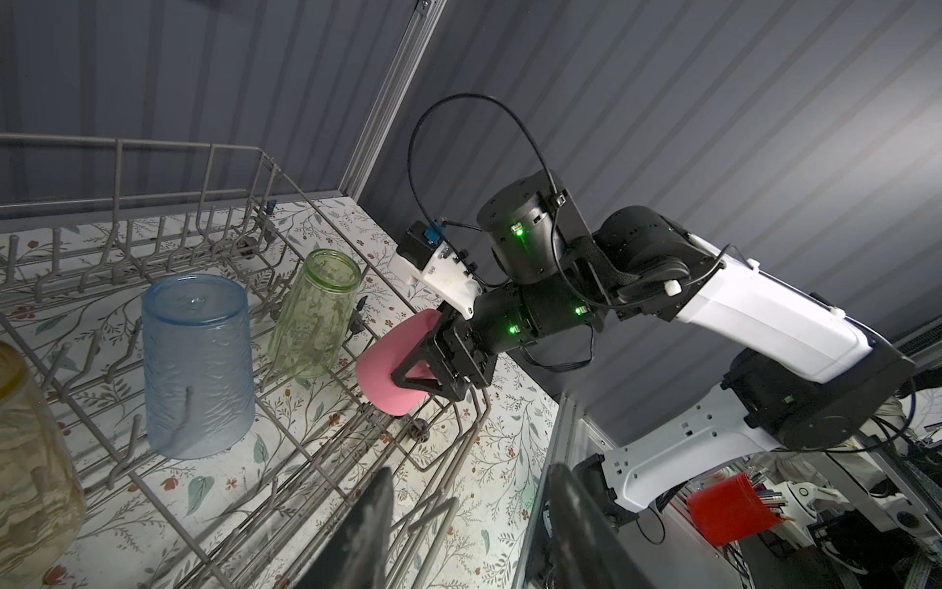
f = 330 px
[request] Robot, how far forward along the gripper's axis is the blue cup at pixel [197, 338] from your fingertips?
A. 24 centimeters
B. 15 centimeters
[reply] B. 15 centimeters
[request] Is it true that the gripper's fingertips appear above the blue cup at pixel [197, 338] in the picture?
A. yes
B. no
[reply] B. no
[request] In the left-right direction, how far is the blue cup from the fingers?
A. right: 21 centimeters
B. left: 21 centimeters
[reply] B. left: 21 centimeters
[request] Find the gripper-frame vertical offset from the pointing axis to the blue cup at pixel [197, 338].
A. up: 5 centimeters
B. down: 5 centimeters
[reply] B. down: 5 centimeters
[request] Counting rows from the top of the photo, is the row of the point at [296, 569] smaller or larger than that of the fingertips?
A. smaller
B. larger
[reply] B. larger
